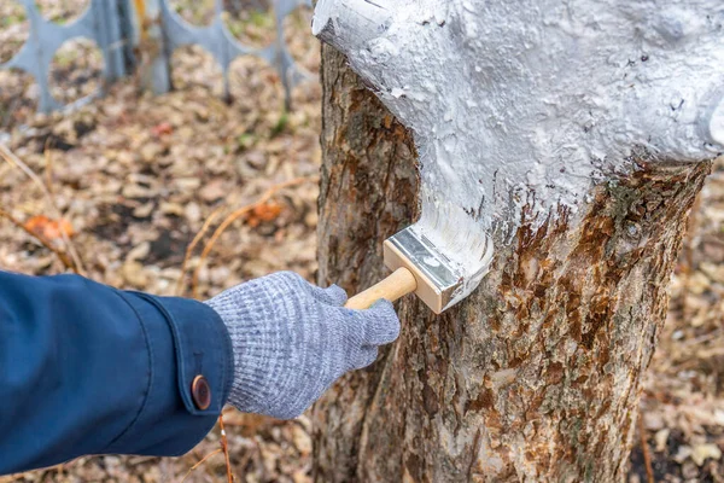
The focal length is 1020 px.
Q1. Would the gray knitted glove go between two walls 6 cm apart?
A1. no

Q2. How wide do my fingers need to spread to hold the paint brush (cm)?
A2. 7.2

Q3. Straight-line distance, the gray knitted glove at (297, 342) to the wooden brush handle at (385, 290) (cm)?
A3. 8.7

